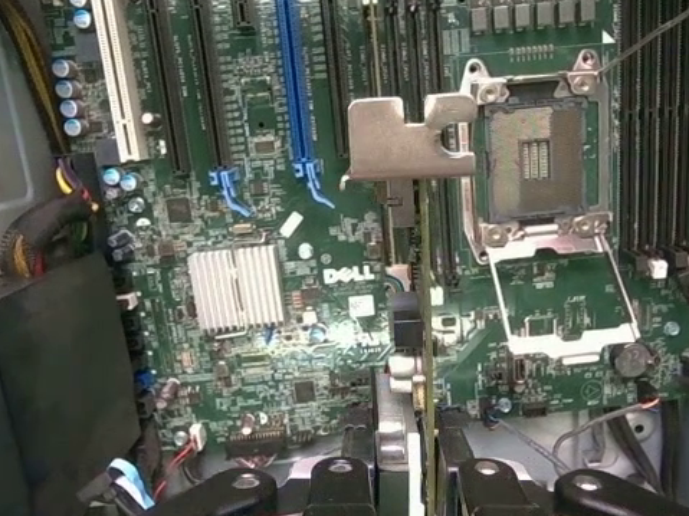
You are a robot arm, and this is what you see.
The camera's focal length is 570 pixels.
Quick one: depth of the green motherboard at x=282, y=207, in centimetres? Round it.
about 29 centimetres
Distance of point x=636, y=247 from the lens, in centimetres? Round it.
about 29 centimetres
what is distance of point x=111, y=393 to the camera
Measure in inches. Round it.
about 10 inches
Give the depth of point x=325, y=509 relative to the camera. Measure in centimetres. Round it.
about 9 centimetres
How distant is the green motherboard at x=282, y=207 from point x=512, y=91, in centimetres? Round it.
about 13 centimetres
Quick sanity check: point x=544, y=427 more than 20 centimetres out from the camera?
yes
